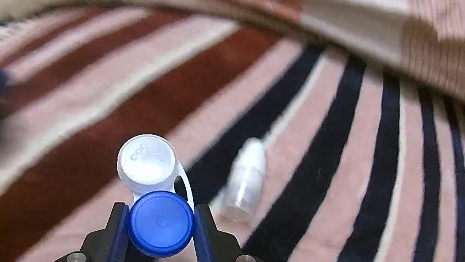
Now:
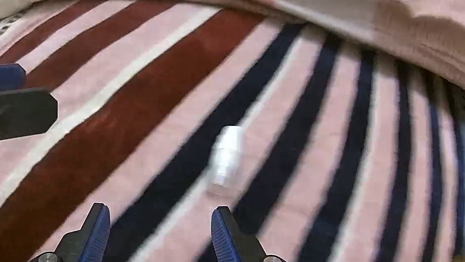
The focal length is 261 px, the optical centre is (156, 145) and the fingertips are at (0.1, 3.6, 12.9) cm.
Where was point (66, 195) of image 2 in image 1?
[55, 204]
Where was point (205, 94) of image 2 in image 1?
[224, 108]
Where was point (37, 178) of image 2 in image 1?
[26, 182]
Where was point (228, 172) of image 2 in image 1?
[248, 194]
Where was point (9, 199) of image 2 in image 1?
out of view
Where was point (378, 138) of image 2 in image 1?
[405, 165]
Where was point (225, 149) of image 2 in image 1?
[246, 168]
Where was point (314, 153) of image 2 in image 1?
[344, 178]
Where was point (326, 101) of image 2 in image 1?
[356, 123]
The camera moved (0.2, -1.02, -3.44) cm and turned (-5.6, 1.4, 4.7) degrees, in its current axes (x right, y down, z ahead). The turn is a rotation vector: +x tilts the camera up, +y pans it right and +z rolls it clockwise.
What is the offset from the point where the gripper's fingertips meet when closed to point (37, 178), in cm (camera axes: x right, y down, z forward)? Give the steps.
In image 1: (26, 182)
Lens distortion: too large to triangulate
Depth by eye ≈ 23.1 cm
Right of the camera ≈ -11.5 cm
Down from the camera ≈ 3.2 cm
Offset = (right, down, depth) − fingertips = (-11.5, 3.2, 23.1) − (0.1, 3.6, 12.9) = (-11.6, -0.4, 10.2) cm
If I closed now, would that point be between the fingertips? no
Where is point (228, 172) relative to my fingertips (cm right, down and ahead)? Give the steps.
In image 1: (248, 194)
Lens distortion: too large to triangulate
Depth by eye ≈ 21.4 cm
Right of the camera ≈ 6.1 cm
Down from the camera ≈ 2.3 cm
Offset = (right, down, depth) − fingertips = (6.1, 2.3, 21.4) − (0.1, 3.6, 12.9) = (6.0, -1.3, 8.5) cm
If I closed now, would that point be between the fingertips? no
